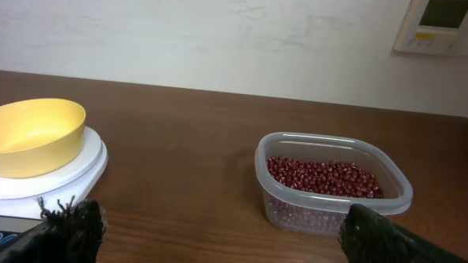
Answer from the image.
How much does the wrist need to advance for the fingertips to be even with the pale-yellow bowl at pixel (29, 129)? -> approx. 22.7 cm
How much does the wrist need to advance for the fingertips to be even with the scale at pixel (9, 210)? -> approx. 12.4 cm
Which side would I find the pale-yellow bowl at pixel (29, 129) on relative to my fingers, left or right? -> left
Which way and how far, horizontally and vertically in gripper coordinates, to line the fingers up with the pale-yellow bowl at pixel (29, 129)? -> left 26.2 cm / down 7.9 cm
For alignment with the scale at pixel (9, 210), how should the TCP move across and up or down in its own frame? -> left 22.2 cm / down 12.0 cm
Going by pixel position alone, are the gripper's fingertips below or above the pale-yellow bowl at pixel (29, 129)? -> below
